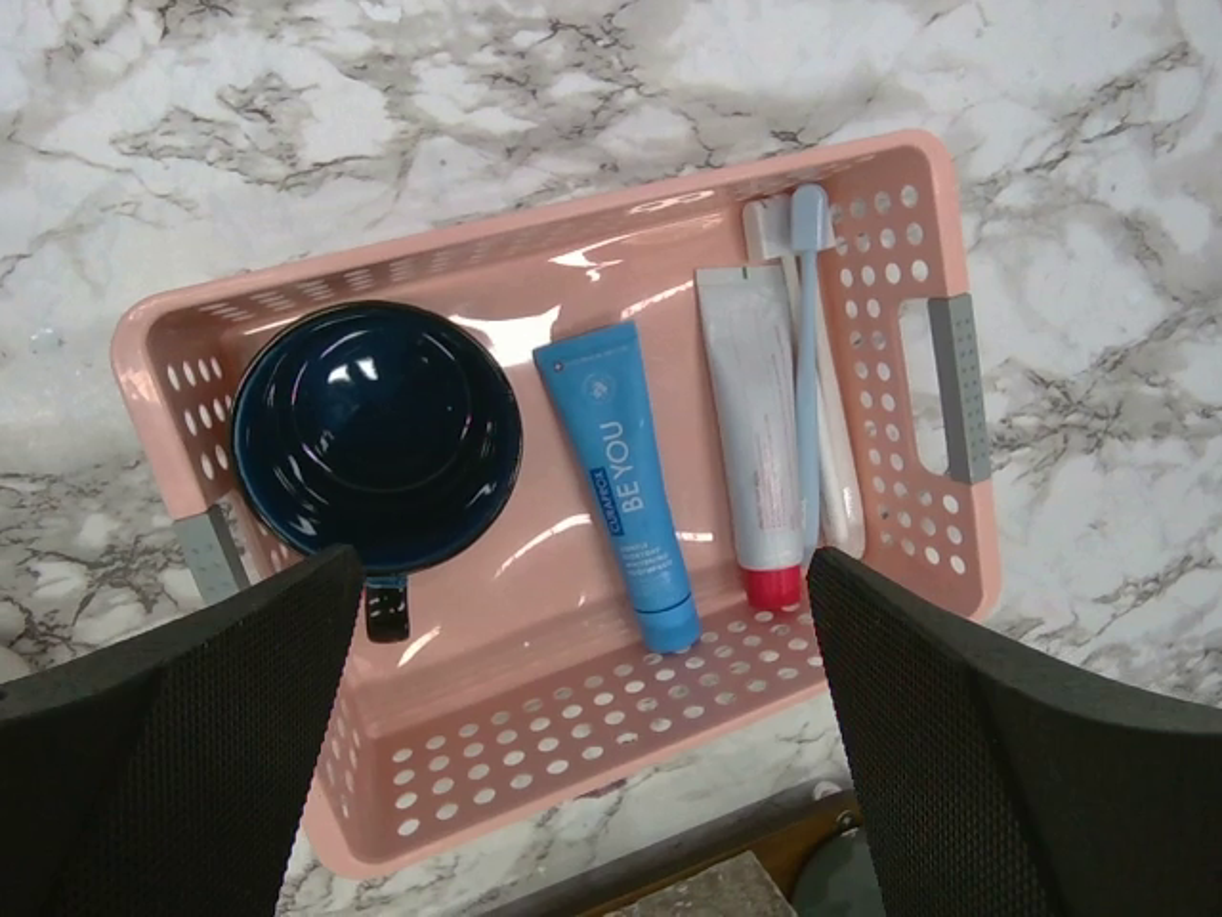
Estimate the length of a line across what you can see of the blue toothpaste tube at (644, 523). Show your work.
True span ≈ 15.1 cm
Edges: (582, 335), (687, 650)
Apparent span = √((687 − 582)² + (650 − 335)²) = 332 px
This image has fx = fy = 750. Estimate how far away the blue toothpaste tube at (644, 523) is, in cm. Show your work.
Distance from the camera = focal length × true span / apparent span = 750 × 15.1 / 332 = 34.1 cm
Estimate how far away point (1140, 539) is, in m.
0.469
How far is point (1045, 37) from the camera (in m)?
0.384
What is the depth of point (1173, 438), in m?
0.462
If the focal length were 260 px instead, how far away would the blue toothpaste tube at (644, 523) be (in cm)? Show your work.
Distance from the camera = focal length × true span / apparent span = 260 × 15.1 / 332 = 11.8 cm
